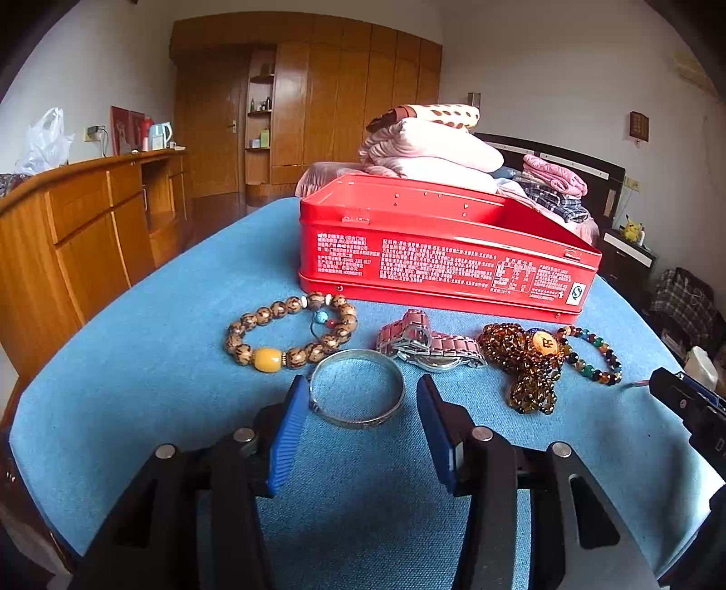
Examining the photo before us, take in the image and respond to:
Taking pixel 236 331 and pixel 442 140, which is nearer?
pixel 236 331

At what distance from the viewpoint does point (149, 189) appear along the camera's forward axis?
4.119 ft

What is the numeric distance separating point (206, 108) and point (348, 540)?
13.533ft

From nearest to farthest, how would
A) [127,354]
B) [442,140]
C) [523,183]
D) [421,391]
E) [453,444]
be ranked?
[453,444]
[421,391]
[127,354]
[442,140]
[523,183]

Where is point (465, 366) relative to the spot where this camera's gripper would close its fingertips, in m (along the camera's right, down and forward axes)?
(0.059, -0.002, 0.021)

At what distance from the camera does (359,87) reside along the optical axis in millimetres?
2691

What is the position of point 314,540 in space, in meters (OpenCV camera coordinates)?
(-0.017, 0.080, 0.071)

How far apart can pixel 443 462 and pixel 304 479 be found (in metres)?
0.057

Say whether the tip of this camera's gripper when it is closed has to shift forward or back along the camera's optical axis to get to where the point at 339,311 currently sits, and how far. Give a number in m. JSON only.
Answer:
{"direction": "forward", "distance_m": 0.051}

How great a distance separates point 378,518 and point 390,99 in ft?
13.249

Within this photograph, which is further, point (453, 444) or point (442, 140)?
point (442, 140)

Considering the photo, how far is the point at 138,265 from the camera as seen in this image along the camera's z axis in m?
0.888

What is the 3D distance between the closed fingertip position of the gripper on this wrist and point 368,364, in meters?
0.020

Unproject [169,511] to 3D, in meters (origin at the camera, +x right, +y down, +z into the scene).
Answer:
(-0.041, 0.042, 0.036)

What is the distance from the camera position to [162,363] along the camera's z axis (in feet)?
0.425

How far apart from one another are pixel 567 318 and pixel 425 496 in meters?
0.196

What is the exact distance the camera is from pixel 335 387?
0.440 feet

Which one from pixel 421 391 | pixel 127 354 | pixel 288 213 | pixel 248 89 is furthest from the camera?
pixel 248 89

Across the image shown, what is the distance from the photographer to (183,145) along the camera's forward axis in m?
2.616

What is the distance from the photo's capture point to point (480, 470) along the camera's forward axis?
0.185ft

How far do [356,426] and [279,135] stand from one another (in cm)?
348.5

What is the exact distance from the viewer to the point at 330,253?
0.187m

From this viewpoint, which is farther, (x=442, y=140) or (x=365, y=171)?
(x=365, y=171)

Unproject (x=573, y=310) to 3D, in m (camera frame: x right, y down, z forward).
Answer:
(0.179, 0.001, 0.189)

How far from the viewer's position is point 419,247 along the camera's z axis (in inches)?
6.99

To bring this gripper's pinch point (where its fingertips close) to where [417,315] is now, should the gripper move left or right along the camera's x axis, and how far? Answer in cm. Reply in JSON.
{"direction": "right", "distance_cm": 2.9}

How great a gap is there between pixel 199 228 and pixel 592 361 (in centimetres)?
259.9
